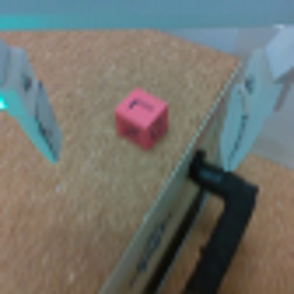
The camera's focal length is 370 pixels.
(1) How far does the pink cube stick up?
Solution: 3.7 centimetres
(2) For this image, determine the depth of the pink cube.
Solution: 31.5 centimetres
